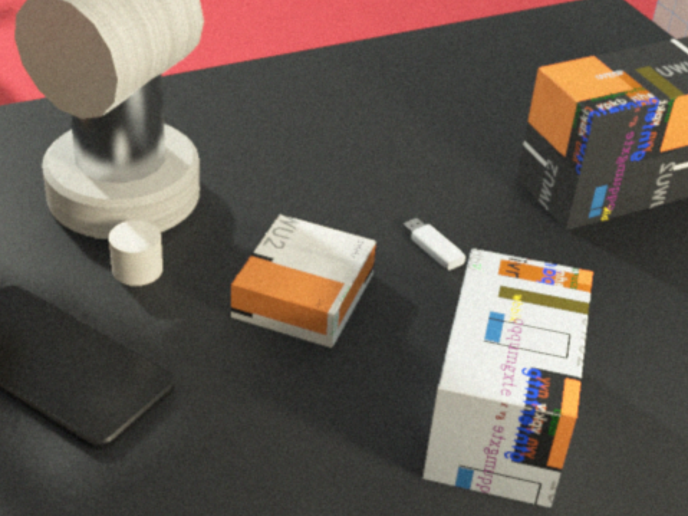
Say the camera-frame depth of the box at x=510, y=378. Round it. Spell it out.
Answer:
sixty centimetres
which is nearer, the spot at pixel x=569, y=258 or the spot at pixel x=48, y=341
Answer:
the spot at pixel x=48, y=341
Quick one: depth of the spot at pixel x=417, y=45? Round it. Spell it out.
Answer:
one hundred two centimetres
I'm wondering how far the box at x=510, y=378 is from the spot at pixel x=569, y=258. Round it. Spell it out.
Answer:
twenty-two centimetres
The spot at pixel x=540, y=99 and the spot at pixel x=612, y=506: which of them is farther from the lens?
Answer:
the spot at pixel x=540, y=99
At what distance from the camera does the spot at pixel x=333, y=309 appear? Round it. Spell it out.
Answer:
seventy centimetres
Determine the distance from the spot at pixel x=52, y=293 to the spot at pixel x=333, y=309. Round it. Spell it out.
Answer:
nineteen centimetres
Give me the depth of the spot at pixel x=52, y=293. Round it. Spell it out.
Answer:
seventy-four centimetres
